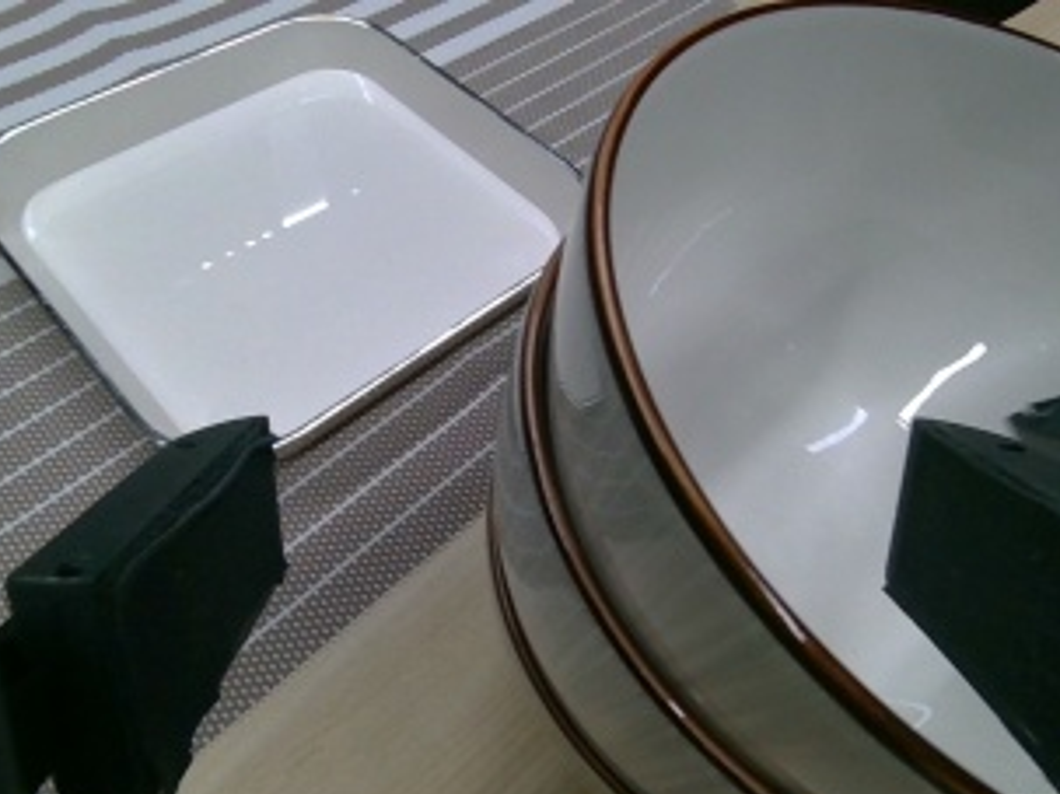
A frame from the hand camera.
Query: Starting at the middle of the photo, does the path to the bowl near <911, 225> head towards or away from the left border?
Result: Away from.
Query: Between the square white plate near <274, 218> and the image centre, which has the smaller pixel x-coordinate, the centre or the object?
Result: The object.
